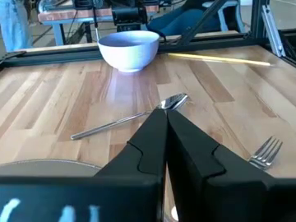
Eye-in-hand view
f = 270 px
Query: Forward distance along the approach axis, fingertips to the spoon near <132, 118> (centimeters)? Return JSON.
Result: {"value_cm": 30.1}
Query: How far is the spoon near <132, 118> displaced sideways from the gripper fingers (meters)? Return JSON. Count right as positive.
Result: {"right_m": -0.033}
